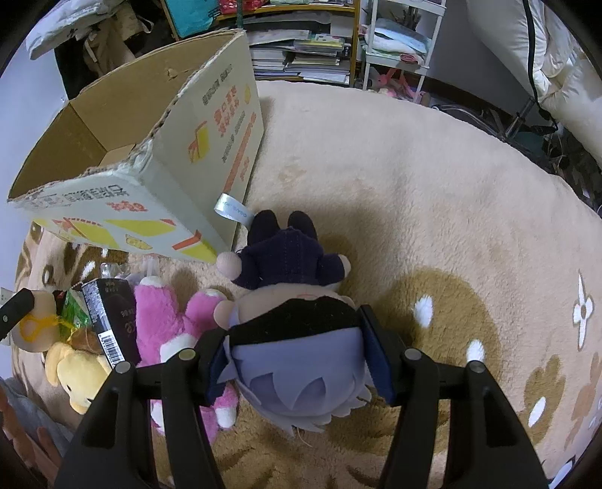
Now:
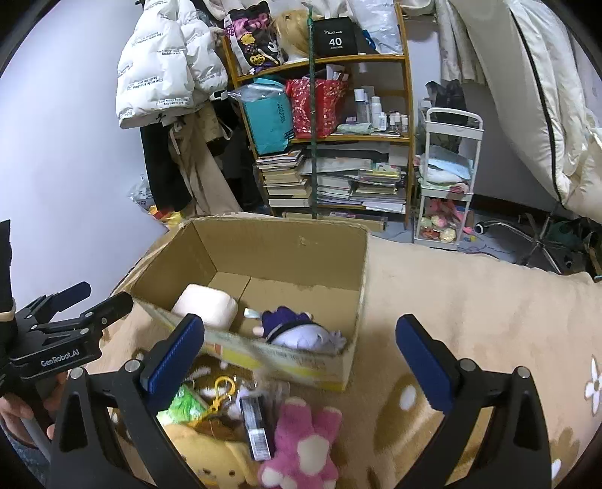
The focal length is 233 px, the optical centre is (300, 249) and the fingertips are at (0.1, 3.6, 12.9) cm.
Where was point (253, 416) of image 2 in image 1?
[104, 311]
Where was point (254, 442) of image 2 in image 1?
[107, 350]
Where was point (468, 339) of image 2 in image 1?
[420, 191]
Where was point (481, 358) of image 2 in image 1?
[444, 223]
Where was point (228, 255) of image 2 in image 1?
[109, 127]
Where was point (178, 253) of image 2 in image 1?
[55, 141]
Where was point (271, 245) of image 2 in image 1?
[140, 93]
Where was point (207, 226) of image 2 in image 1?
[81, 100]
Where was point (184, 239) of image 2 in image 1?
[60, 125]
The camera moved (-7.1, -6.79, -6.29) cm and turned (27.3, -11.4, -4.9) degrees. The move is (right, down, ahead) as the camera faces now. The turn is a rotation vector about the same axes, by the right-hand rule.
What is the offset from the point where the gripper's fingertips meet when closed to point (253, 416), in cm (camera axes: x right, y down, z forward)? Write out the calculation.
Same point in image 1: (104, 311)
Lens distortion: too large to triangulate
Estimated depth ~ 15.8 cm
Right of the camera ~ -4.0 cm
Down from the camera ~ 14.2 cm
From the fingertips = (right, down, depth) - fingertips = (-4.0, 14.2, 15.8) - (0.1, 3.6, 12.9) = (-4.1, 10.6, 2.9) cm
Would the fingertips close on that exact spot? no
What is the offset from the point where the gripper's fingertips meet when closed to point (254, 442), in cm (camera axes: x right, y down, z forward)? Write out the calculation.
Same point in image 1: (107, 350)
Lens distortion: too large to triangulate
Estimated depth ~ 14.4 cm
Right of the camera ~ -3.8 cm
Down from the camera ~ 16.3 cm
From the fingertips = (right, down, depth) - fingertips = (-3.8, 16.3, 14.4) - (0.1, 3.6, 12.9) = (-3.9, 12.7, 1.5) cm
Would the fingertips close on that exact spot? no
